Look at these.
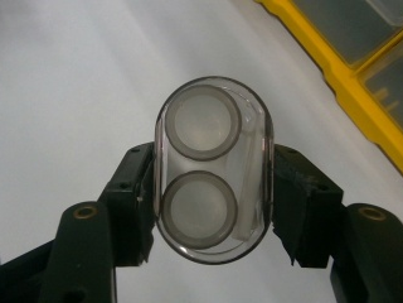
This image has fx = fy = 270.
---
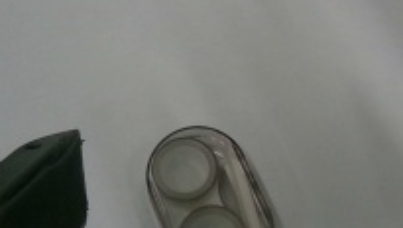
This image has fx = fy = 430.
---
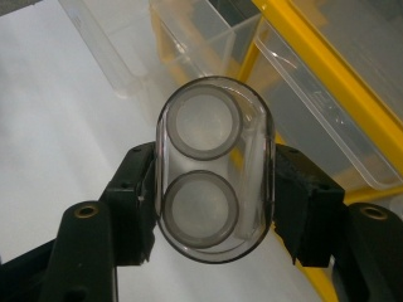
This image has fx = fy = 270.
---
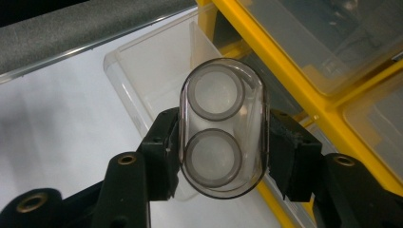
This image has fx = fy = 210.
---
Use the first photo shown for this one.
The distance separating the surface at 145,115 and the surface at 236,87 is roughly twenty-one centimetres.
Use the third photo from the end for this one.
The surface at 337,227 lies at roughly eighteen centimetres from the camera.
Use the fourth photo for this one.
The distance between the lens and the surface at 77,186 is thirty centimetres.
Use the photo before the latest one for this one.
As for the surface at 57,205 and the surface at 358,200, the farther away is the surface at 57,205.
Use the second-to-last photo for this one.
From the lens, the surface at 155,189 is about nine centimetres away.
